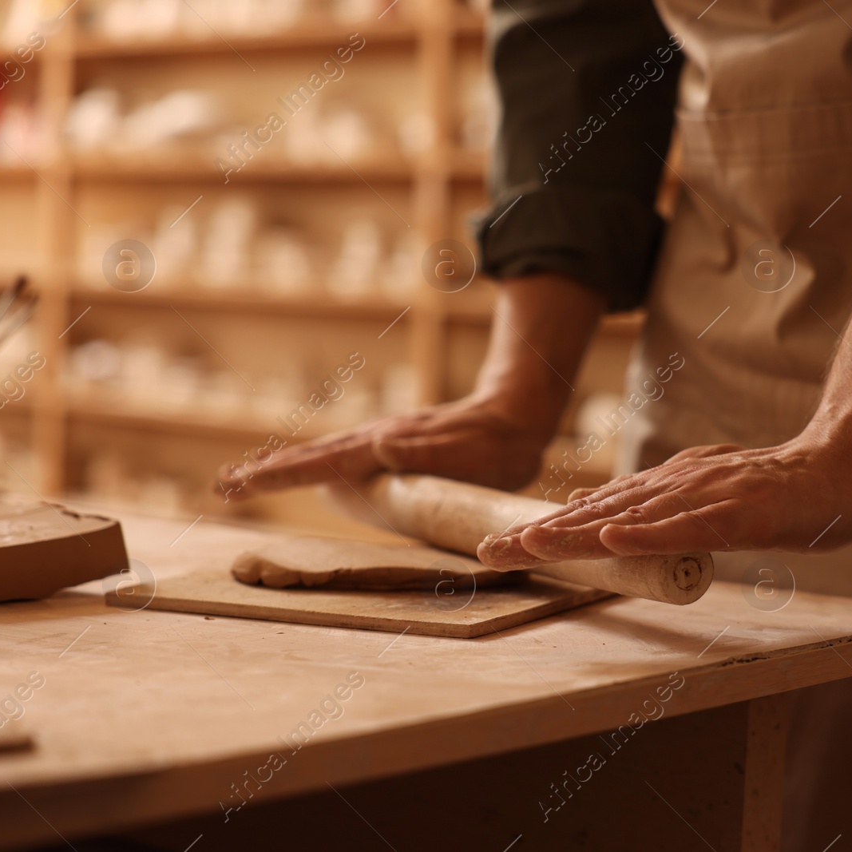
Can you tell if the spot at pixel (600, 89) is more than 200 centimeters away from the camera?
no
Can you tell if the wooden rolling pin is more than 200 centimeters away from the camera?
no
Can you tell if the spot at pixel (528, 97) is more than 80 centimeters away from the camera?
yes
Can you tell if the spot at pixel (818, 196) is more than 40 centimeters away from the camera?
yes
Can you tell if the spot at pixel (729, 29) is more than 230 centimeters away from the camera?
no
